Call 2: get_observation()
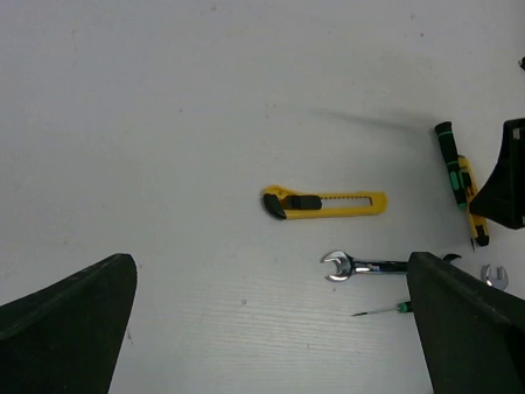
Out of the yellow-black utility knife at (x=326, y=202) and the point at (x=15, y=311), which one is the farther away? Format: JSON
{"answer": "yellow-black utility knife at (x=326, y=202)"}
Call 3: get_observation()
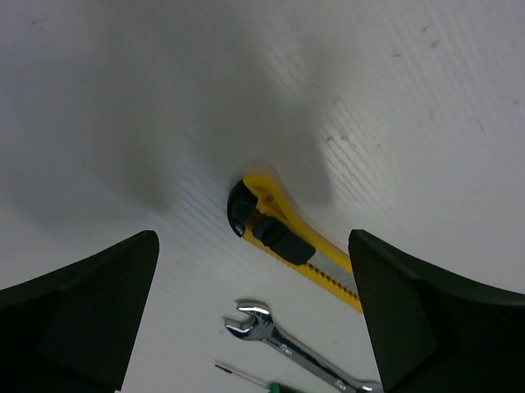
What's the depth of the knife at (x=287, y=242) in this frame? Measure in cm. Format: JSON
{"answer_cm": 16.4}
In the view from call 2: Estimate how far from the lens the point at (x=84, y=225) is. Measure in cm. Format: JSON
{"answer_cm": 37.3}
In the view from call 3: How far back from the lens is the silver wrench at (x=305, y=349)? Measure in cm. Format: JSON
{"answer_cm": 21.8}
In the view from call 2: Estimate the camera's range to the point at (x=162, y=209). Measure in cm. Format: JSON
{"answer_cm": 39.4}
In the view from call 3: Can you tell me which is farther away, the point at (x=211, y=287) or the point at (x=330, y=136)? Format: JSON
{"answer": "point at (x=211, y=287)"}
